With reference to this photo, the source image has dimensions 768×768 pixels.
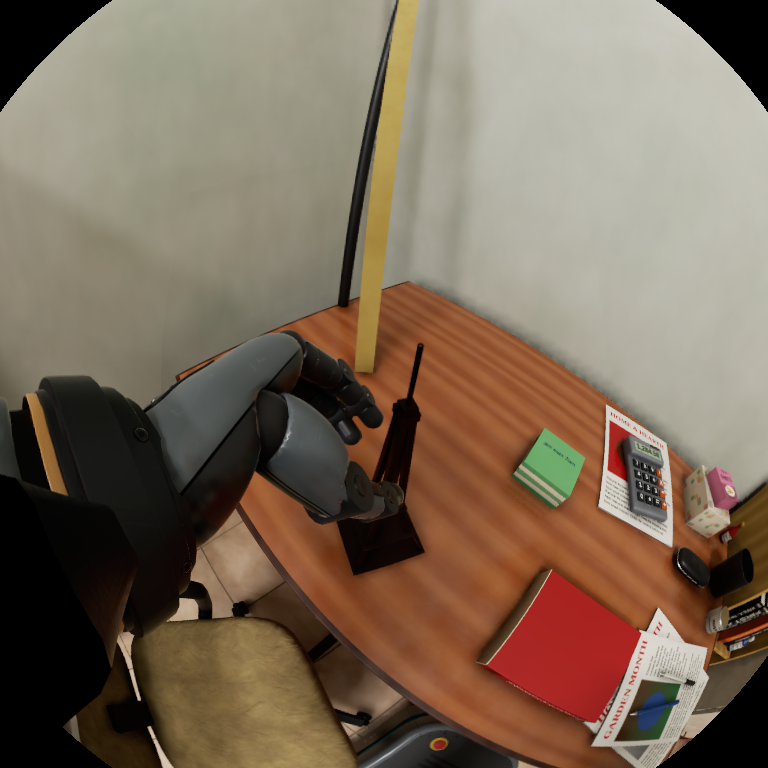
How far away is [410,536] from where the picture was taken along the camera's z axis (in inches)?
10.79

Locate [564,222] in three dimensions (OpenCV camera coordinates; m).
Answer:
(0.401, -0.359, 0.469)

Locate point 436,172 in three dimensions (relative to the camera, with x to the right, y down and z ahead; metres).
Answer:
(0.145, -0.583, 0.622)

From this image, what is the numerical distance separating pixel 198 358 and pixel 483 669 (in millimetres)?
939

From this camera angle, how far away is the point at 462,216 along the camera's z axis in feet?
2.122

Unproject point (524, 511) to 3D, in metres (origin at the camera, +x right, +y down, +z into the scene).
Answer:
(0.202, 0.183, 0.345)

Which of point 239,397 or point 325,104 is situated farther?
point 325,104

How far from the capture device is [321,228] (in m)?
0.779

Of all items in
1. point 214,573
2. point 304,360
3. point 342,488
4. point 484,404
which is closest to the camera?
point 342,488

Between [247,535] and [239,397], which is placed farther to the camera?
[247,535]

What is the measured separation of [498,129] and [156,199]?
80.8 centimetres

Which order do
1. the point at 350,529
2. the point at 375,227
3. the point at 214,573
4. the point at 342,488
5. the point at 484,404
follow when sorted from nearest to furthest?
the point at 342,488
the point at 350,529
the point at 375,227
the point at 484,404
the point at 214,573

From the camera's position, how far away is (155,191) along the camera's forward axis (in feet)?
1.244

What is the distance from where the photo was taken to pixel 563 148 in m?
0.370

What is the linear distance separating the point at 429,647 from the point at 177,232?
35.03 inches

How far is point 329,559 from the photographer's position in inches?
11.27

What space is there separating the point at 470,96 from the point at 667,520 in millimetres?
1040

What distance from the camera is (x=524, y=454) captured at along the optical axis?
1.374ft

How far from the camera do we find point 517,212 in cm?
53.7

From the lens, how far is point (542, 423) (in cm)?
47.1

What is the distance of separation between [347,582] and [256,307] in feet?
2.533

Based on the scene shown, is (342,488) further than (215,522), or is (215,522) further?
(342,488)

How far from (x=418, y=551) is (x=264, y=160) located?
875mm
